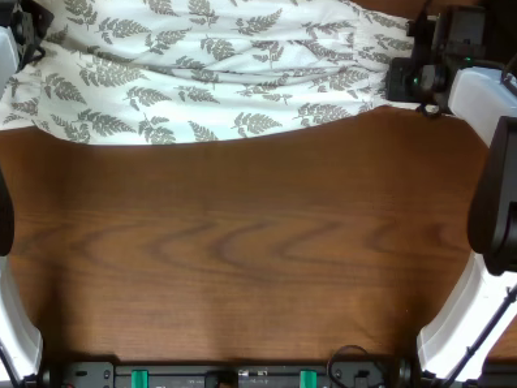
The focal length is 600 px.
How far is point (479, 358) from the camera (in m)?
0.64
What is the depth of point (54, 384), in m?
0.72
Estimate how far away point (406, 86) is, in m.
0.89
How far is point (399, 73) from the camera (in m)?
0.89
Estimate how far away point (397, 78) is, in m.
0.89
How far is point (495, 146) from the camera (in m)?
0.54
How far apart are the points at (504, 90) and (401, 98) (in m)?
0.28
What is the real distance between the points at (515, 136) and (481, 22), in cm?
30.4
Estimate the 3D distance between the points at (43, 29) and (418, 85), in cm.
54.0
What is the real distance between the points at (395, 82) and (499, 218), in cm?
41.5
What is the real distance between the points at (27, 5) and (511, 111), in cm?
61.7
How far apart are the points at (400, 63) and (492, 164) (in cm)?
38.4
